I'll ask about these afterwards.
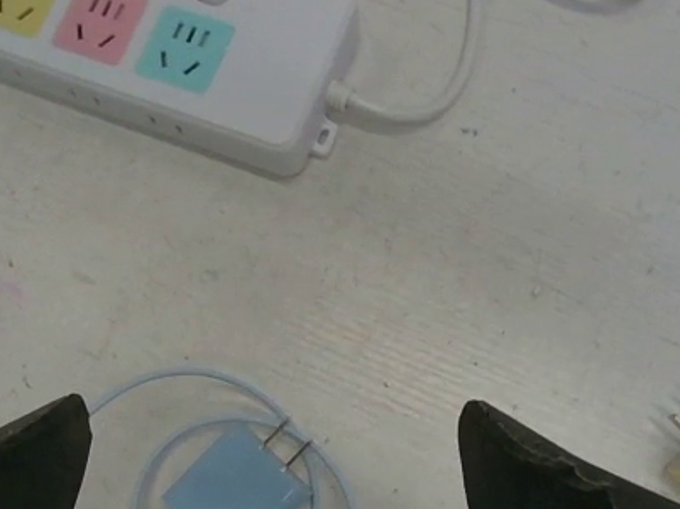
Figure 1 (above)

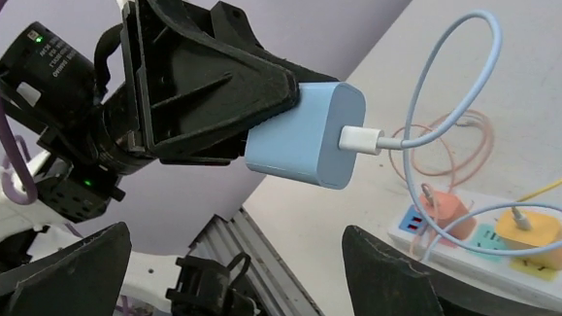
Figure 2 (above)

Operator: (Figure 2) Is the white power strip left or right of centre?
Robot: right
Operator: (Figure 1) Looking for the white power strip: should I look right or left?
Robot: left
